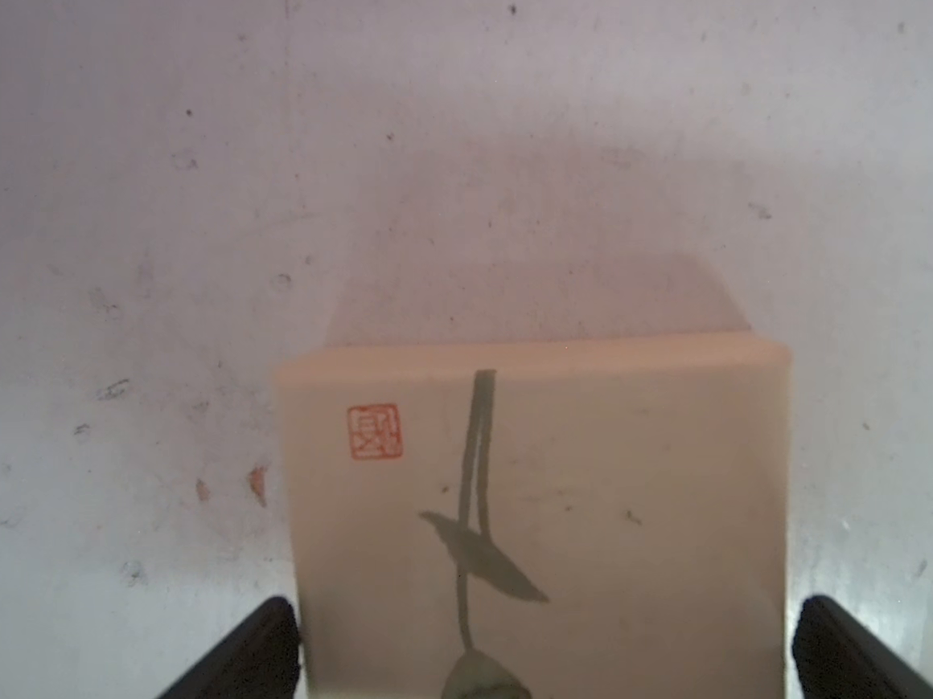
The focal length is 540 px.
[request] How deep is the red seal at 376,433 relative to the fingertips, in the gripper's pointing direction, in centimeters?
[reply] 0.8
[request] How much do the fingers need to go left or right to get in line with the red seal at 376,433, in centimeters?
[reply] left 2.7
